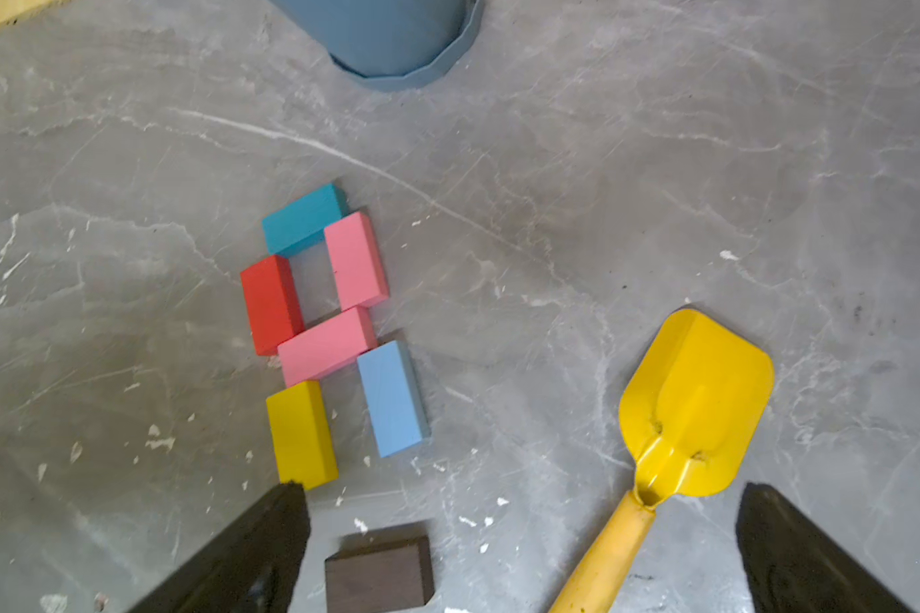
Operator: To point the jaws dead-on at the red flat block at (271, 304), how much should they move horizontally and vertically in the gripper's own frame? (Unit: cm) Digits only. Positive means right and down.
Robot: -17.0, 8.3
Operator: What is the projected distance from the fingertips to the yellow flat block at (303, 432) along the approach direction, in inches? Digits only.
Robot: 5.7
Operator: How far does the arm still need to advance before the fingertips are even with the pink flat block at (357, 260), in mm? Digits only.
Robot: 212
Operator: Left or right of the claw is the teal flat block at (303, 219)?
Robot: left
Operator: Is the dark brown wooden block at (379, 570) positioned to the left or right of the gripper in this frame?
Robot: left
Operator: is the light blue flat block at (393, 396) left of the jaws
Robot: Yes.
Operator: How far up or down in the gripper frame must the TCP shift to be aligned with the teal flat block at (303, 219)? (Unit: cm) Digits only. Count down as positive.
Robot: 3.8
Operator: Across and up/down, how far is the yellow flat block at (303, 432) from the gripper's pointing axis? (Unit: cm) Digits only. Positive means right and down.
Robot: -13.5, 13.6
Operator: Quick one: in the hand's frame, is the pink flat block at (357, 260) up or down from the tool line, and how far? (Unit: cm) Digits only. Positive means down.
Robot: 5.6
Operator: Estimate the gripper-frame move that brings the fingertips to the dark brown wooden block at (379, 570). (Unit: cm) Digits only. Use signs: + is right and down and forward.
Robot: -7.8, 18.1, 9.2
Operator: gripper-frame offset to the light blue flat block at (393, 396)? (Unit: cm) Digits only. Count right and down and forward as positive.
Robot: -7.7, 11.4, 15.2
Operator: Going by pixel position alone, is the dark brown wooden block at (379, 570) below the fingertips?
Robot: Yes.
